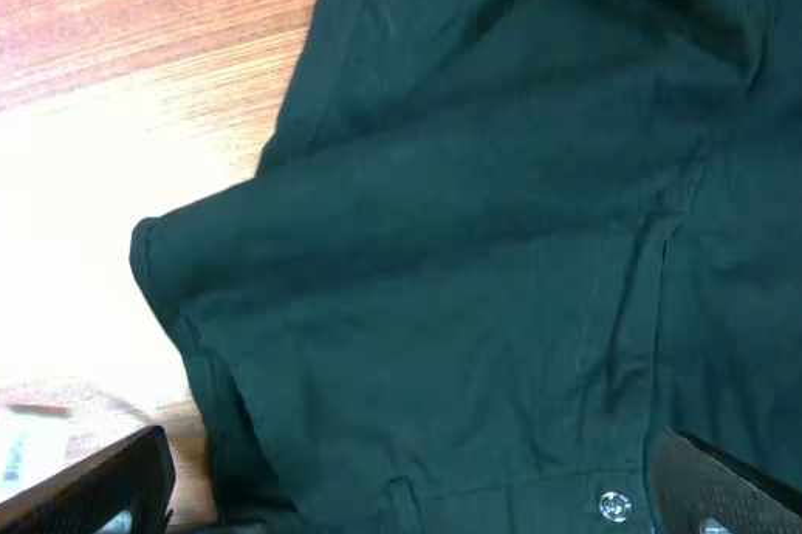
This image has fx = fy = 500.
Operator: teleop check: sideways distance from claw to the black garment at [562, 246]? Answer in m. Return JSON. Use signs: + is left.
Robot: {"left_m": -0.077}
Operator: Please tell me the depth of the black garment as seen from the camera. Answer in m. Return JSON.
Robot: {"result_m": 0.280}
